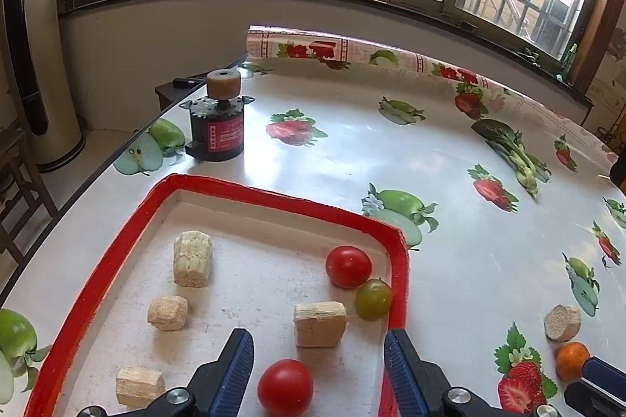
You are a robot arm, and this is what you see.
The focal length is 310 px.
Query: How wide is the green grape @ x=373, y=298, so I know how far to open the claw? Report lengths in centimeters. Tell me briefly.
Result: The real-world width of the green grape @ x=373, y=298 is close to 2.6 cm.
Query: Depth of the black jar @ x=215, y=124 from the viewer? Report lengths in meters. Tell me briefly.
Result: The distance from the camera to the black jar @ x=215, y=124 is 0.275 m.
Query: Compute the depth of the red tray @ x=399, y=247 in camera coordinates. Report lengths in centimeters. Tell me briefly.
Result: The estimated depth of the red tray @ x=399, y=247 from the camera is 23.5 cm.
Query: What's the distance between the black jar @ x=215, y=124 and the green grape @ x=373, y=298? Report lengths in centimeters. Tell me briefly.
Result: The 3D distance between the black jar @ x=215, y=124 and the green grape @ x=373, y=298 comes to 21.8 cm.
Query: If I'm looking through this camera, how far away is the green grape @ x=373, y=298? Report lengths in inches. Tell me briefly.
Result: The green grape @ x=373, y=298 has a depth from the camera of 8.3 in.
